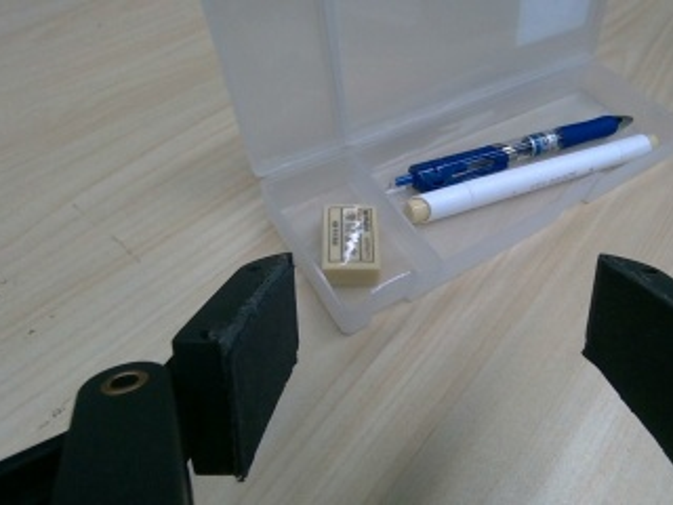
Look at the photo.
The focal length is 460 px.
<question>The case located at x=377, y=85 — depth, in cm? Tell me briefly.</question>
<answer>The z-distance from the camera to the case located at x=377, y=85 is 19.7 cm.</answer>
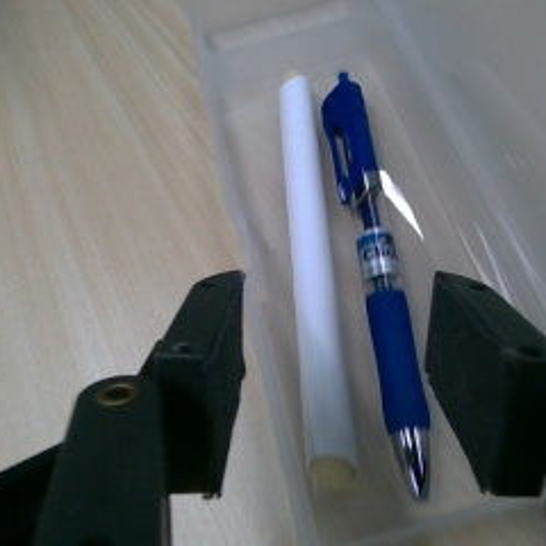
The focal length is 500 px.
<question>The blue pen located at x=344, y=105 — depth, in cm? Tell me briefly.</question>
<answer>The z-distance from the camera to the blue pen located at x=344, y=105 is 17.5 cm.</answer>
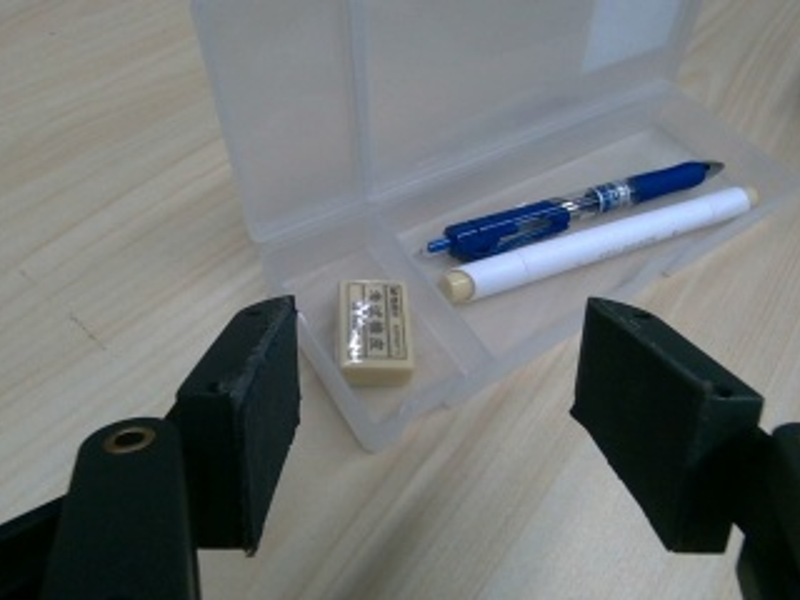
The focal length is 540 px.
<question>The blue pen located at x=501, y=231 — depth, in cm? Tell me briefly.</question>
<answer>The z-distance from the camera to the blue pen located at x=501, y=231 is 20.1 cm.</answer>
